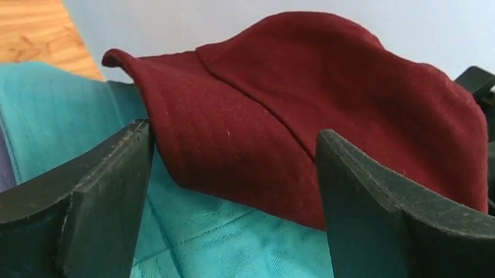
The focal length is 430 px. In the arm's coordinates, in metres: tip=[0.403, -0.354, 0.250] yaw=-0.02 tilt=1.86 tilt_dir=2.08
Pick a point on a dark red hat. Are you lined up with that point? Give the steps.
Dark red hat: pixel (244, 95)
Where the gripper would land, going straight down: (218, 141)
Error right in the image: about -0.003 m
Error up in the image: about 0.028 m
Image right, in the arm's axes = (cos(yaw), sin(yaw)) = (cos(-0.02), sin(-0.02)) = (1.000, -0.020)
Image up, in the arm's axes = (-sin(yaw), cos(yaw)) = (0.020, 1.000)
Move = error right * image right + error up * image up = -0.003 * (1.000, -0.020) + 0.028 * (0.020, 1.000) = (-0.002, 0.028) m
Target = tip + move = (0.403, -0.354) + (-0.002, 0.028) = (0.401, -0.326) m
Distance to move = sqrt((-0.002)^2 + 0.028^2) = 0.028 m
Lined up (within 0.02 m)? 0.028 >= 0.02, so no
